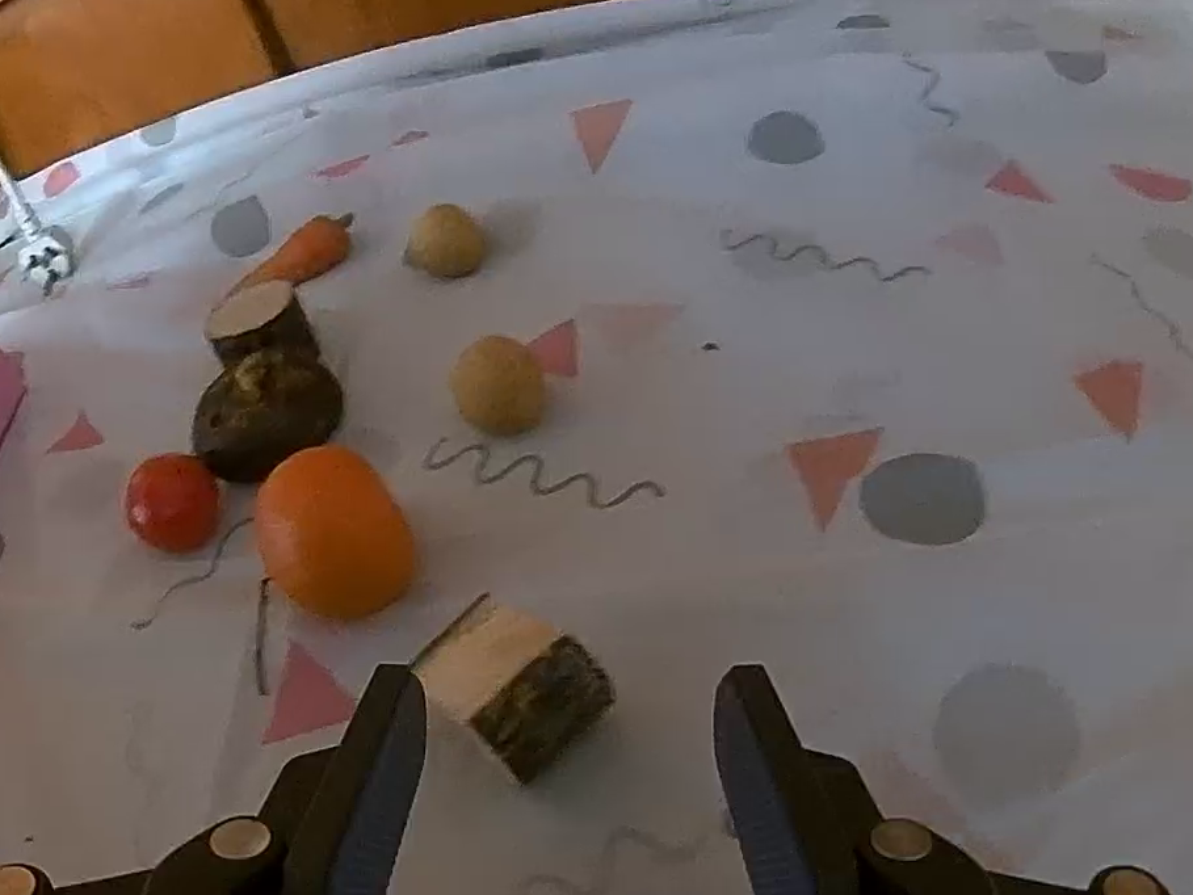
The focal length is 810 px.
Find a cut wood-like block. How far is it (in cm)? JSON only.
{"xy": [517, 692], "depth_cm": 13.4}
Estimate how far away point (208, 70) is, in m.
0.420
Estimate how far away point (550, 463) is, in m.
0.207
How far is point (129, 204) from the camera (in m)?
0.416
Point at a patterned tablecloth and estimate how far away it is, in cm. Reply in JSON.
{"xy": [1110, 549], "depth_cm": 15.0}
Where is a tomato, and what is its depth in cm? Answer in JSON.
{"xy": [169, 503], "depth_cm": 20.2}
